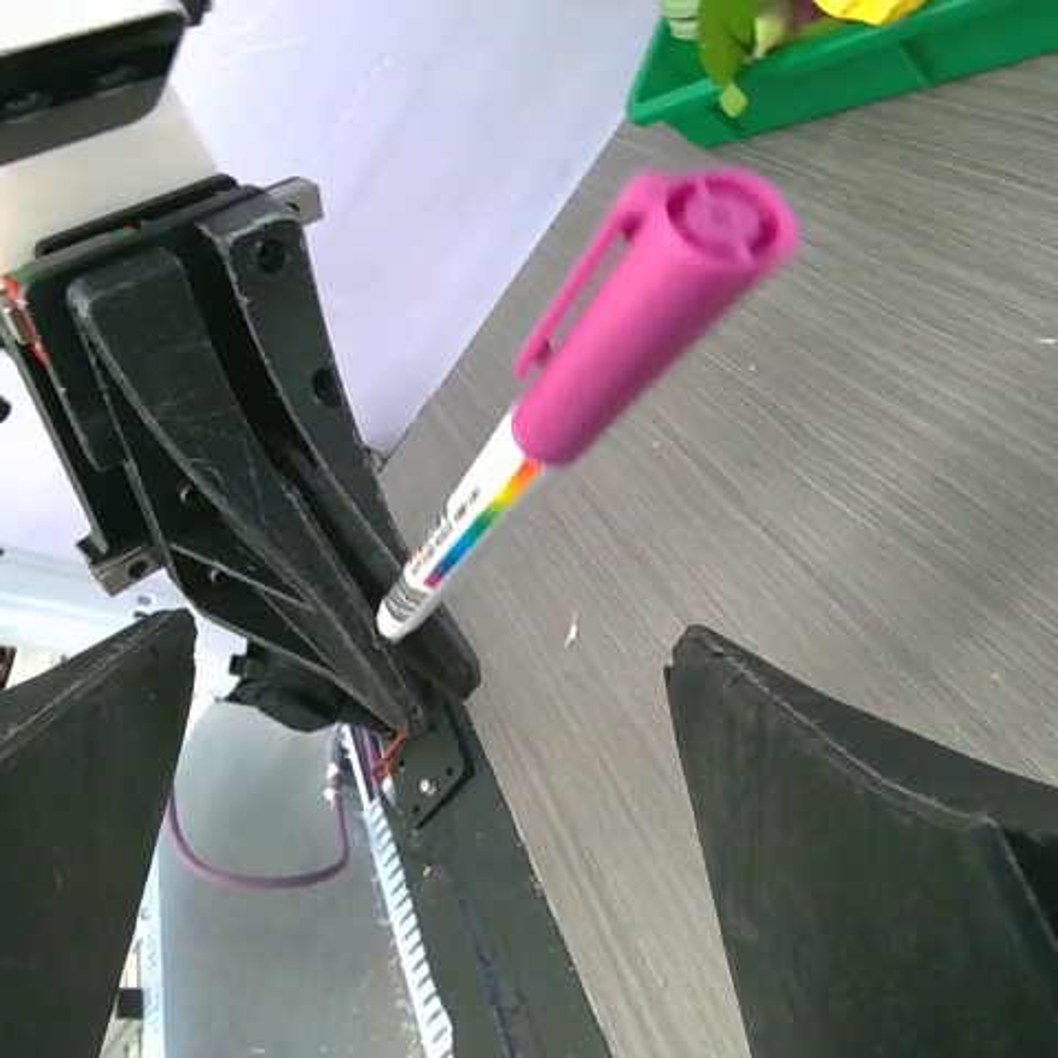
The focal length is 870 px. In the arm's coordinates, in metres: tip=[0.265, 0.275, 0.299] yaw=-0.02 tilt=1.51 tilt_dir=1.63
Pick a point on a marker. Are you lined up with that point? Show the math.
Marker: at (702, 232)
Spot straight below the gripper: (1055, 878)
Error right in the image ≈ 0.083 m (as if seen from straight overhead; perspective puts the point's pixel left of the landing spot)
Error up in the image ≈ -0.008 m (as if seen from straight overhead; perspective puts the point's pixel above the landing spot)
Image right, in the arm's axes = (cos(yaw), sin(yaw)) = (cos(-0.02), sin(-0.02)) = (1.000, -0.020)
Image up, in the arm's axes = (-sin(yaw), cos(yaw)) = (0.020, 1.000)
Move = error right * image right + error up * image up = 0.083 * (1.000, -0.020) + (-0.008) * (0.020, 1.000) = (0.083, -0.010) m
Target = tip + move = (0.265, 0.275) + (0.083, -0.010) = (0.348, 0.265) m
Distance to move = sqrt(0.083^2 + (-0.010)^2) = 0.084 m
Lined up (within 0.02 m)? 0.084 >= 0.02, so no
